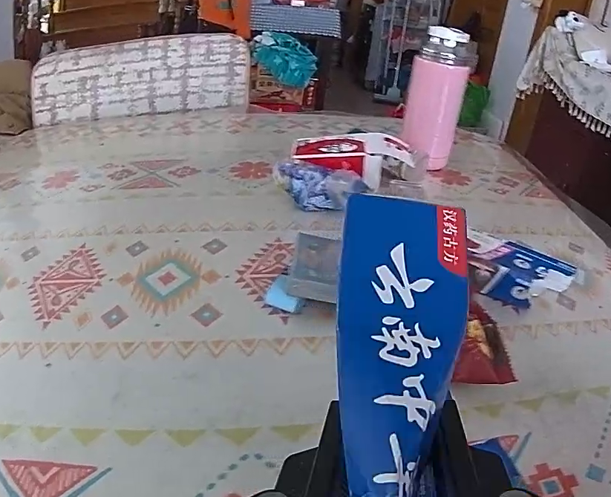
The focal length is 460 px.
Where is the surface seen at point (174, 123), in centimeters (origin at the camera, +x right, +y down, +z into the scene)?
(-21.3, -19.8, 69.0)

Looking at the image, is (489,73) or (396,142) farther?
(489,73)

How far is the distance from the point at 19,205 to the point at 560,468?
0.58 m

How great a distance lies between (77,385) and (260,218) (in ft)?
0.79

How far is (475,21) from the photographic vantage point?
3488 mm

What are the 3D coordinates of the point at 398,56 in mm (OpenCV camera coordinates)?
(759, -1727, 3776)

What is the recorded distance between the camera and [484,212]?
19.34 inches

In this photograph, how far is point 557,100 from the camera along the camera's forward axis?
1.49 metres

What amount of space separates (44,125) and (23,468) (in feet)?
2.30

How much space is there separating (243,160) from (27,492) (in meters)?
0.45

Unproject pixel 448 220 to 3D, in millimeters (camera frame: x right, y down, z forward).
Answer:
(35, -7, 108)

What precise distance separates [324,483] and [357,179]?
0.37 meters

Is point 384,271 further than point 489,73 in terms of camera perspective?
No

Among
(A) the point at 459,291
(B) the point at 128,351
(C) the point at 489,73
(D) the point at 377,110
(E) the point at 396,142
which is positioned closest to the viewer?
(A) the point at 459,291

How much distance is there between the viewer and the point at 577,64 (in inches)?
53.20

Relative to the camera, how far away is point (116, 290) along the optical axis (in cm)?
34.5

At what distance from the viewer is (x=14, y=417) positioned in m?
0.23

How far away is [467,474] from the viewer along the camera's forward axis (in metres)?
0.07

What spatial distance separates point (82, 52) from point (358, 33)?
163.41 inches

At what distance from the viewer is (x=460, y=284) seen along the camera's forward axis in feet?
0.32

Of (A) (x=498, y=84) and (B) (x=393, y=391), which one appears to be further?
(A) (x=498, y=84)

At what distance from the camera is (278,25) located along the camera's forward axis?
2.71m

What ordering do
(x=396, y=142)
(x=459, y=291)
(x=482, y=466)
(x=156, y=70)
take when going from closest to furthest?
1. (x=482, y=466)
2. (x=459, y=291)
3. (x=396, y=142)
4. (x=156, y=70)
